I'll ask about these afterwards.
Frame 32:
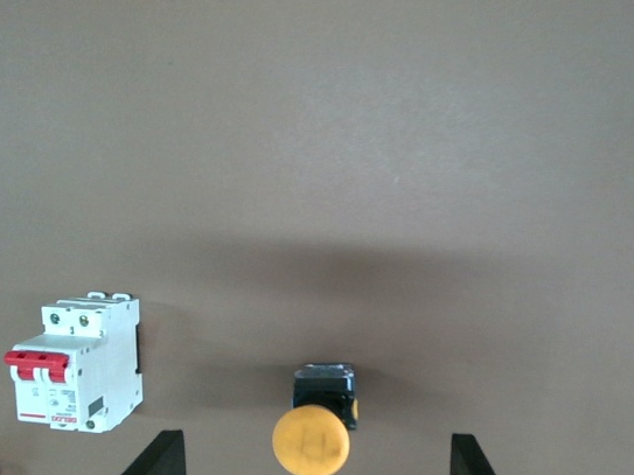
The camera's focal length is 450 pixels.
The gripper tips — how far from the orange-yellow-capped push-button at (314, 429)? 2.6 in from the fingertips.
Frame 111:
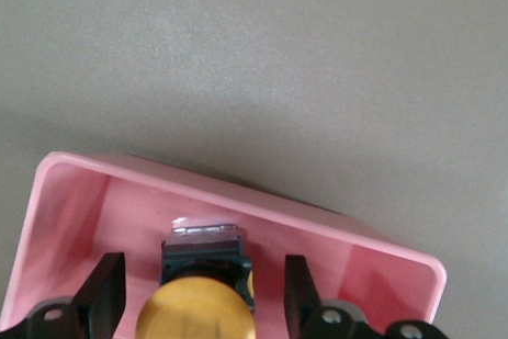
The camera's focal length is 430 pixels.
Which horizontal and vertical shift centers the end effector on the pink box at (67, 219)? That's 2.2 in to the left and 0.8 in up.
